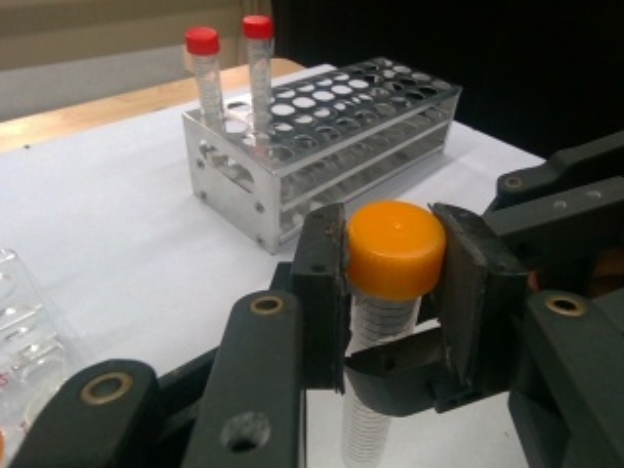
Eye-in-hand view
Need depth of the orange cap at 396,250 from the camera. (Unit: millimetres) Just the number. 90
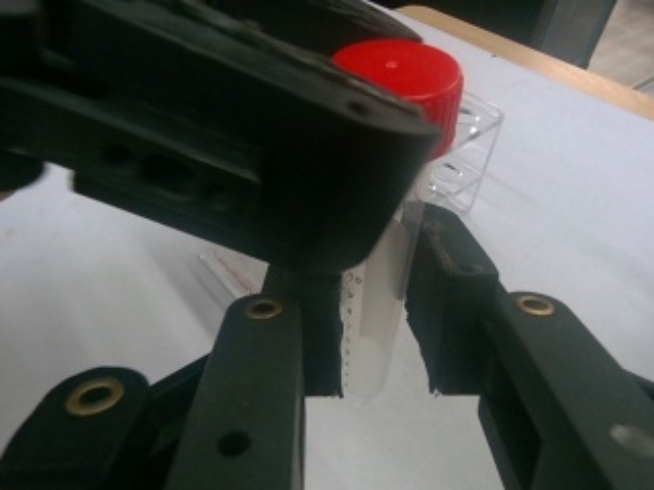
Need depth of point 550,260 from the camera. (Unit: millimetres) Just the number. 260
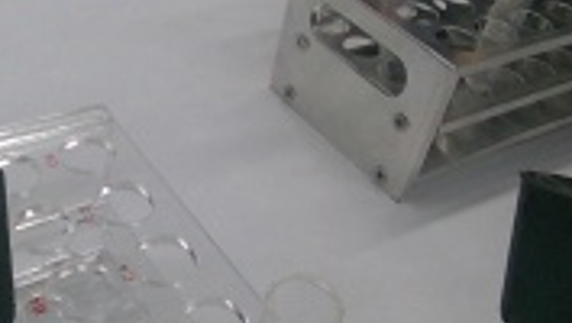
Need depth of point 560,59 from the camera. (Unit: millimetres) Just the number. 352
